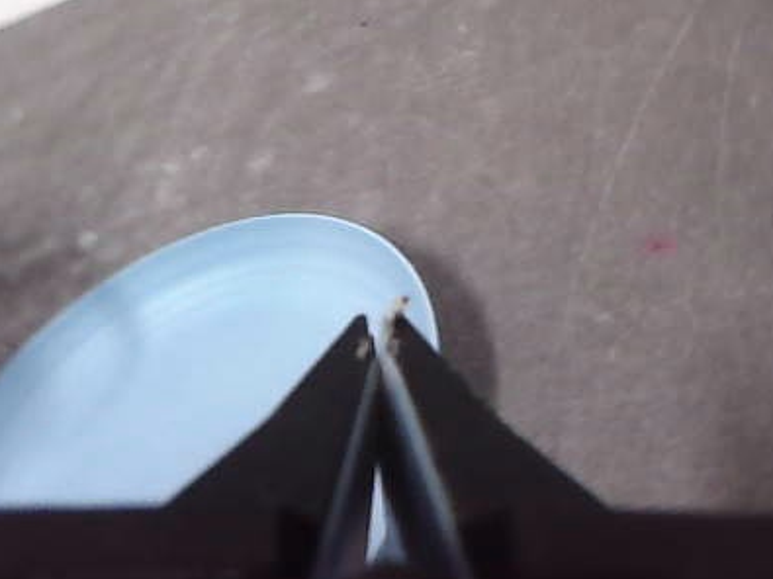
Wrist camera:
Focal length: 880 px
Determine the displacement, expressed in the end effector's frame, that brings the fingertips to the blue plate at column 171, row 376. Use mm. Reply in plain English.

The fingertips will meet the blue plate at column 171, row 376 after a gripper-frame move of 79 mm left, 124 mm down and 170 mm forward.

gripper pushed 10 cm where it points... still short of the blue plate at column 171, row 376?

yes

